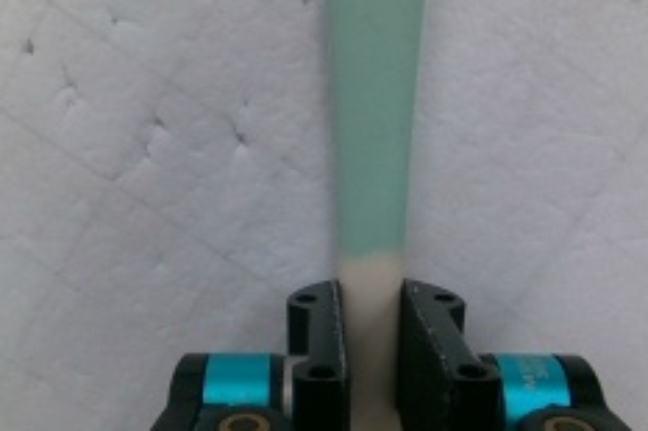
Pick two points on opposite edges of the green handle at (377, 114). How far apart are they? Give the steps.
Physical span ≈ 1.3 cm
Edges: (332, 114), (412, 114)
Span in pixels = 412 − 332 = 80 px
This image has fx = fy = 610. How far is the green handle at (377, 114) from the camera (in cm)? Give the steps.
Depth = focal length × physical span ÷ span in pixels = 610 × 1.3 ÷ 80 = 9.9 cm
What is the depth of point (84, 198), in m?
0.106
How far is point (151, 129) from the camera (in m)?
0.104
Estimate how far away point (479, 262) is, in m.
0.106
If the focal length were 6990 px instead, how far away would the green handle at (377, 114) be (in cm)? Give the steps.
Depth = focal length × physical span ÷ span in pixels = 6990 × 1.3 ÷ 80 = 113.6 cm
